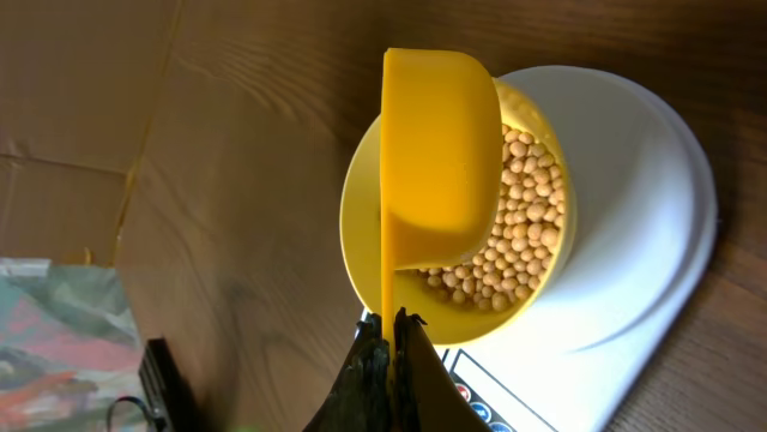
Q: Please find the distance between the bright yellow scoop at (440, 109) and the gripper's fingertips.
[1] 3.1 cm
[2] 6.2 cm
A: [2] 6.2 cm
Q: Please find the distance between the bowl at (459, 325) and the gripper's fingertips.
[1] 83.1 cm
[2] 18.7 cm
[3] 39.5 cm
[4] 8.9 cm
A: [4] 8.9 cm
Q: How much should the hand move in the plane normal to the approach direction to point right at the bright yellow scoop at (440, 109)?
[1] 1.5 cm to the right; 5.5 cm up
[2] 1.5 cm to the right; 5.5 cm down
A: [1] 1.5 cm to the right; 5.5 cm up
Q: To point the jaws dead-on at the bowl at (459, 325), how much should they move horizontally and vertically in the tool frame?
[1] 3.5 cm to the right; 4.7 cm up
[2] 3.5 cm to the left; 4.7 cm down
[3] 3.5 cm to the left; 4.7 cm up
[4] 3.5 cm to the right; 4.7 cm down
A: [4] 3.5 cm to the right; 4.7 cm down
